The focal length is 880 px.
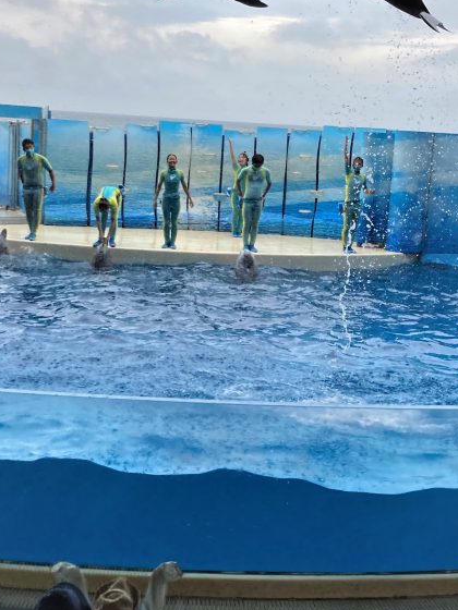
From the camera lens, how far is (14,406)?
349 cm

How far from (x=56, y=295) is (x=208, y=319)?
1.74 meters

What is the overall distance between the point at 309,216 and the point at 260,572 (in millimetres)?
11010

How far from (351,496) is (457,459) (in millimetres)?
455

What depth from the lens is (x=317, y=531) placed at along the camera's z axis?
3.51 meters

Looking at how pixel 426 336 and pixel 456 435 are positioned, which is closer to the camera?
pixel 456 435

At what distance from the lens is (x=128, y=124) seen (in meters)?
13.3

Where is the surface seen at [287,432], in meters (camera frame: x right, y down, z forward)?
(0.23, 0.50, 3.45)

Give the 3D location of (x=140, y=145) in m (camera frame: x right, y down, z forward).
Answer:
(-1.37, -2.47, 13.51)

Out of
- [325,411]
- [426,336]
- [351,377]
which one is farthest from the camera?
[426,336]

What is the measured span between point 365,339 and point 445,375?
1.28m

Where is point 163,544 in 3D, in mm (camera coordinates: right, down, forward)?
(-260, 945, 3512)

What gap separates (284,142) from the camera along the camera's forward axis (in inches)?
543

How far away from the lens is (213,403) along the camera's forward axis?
343 centimetres

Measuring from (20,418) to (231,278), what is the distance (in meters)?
6.94

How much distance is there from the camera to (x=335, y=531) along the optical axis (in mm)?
3517

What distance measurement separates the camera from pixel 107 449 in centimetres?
351

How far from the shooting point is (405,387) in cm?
646

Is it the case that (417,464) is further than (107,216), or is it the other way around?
(107,216)

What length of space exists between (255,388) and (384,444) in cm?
271

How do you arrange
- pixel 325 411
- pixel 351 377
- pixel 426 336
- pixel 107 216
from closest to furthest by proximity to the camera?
pixel 325 411
pixel 351 377
pixel 426 336
pixel 107 216

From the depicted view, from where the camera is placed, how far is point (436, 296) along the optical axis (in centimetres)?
1004
